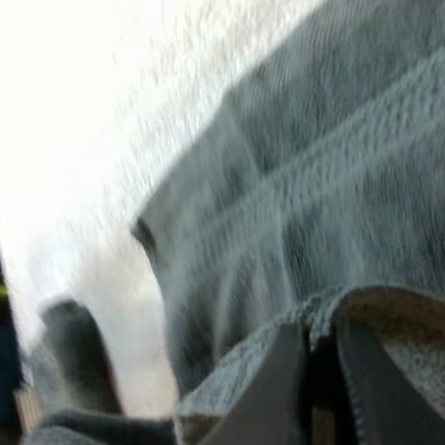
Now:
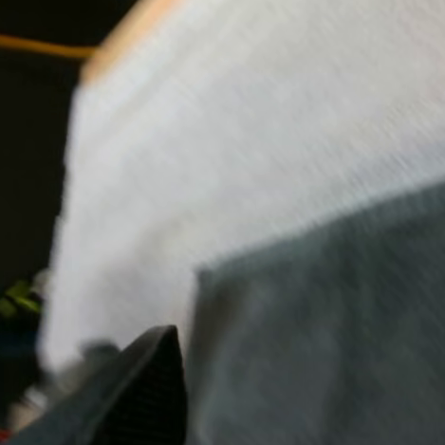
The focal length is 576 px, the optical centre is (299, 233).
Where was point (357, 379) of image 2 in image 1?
[287, 267]
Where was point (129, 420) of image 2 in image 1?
on the gripper
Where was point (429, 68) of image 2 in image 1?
out of view
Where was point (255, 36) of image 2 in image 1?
out of view
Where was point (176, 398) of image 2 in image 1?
on the gripper
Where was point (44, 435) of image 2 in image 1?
on the gripper
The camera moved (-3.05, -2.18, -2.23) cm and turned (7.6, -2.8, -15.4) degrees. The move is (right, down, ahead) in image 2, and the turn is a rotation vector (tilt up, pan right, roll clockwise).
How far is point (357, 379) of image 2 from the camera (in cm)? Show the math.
In image 1: (287, 267)
Lens distortion: small
Without the rotation = (287, 267) rotated by (-7.6, 2.8, 15.4) degrees = (296, 343)
Shift in x = 296 - 357 = -61 px
Pixels from centre = 296 - 299 = -3 px
Depth = (focal length * move right - pixels from centre * move ahead) / shift = (576 * (-3.05) - (-3) * (-2.23)) / (-61) = (-1756.8 - 6.69) / (-61) = -1763.49 / (-61) = 28.9 cm
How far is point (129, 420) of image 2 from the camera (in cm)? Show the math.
In image 1: it moves with the camera, so can't triangulate
Estimated depth: about 8.7 cm
